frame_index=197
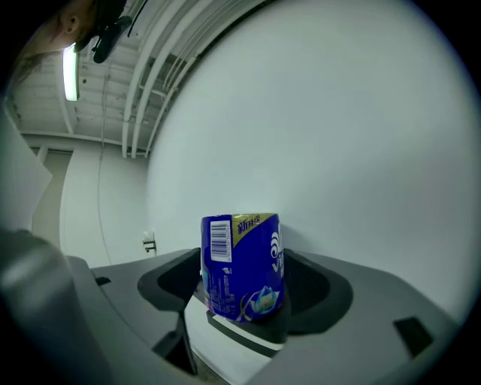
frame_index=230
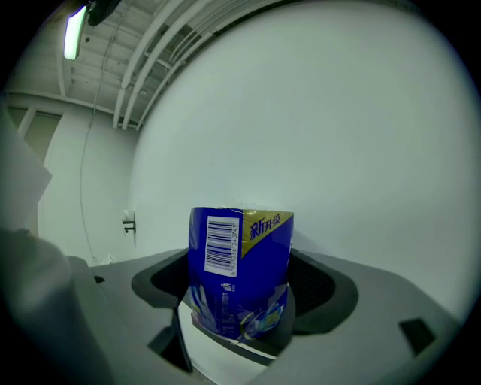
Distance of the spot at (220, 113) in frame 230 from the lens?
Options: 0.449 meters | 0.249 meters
0.249 meters

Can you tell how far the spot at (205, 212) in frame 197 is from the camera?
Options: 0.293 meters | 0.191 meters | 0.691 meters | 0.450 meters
0.293 meters

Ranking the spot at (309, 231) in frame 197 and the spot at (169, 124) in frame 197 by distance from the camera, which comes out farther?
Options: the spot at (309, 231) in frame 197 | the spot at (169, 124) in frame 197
the spot at (169, 124) in frame 197

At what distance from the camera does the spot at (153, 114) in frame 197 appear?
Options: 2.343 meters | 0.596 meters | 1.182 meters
1.182 meters

